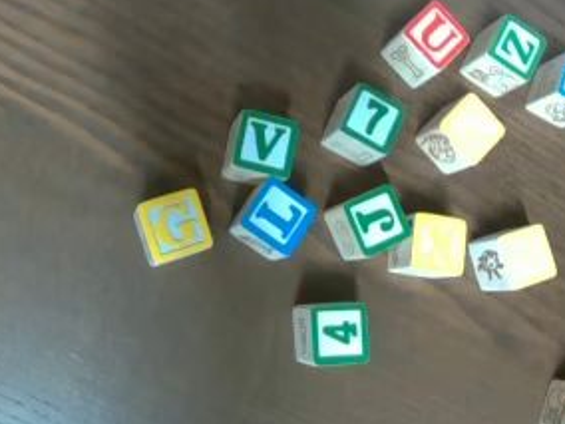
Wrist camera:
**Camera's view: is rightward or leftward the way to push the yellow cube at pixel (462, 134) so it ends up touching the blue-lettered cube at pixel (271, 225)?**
Leftward

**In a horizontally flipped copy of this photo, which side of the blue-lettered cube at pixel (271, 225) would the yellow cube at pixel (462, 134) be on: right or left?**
Left

